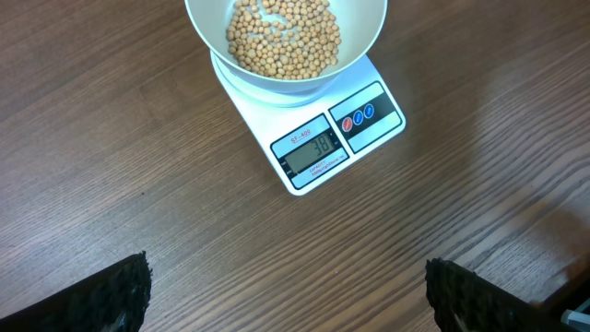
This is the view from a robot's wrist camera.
What distance along the pointing axis separates the jaws from the scale seen at 318,128?
9.0 inches.
Is the scale seen at 318,128 on the left or right of the gripper as seen in the photo?
Right.
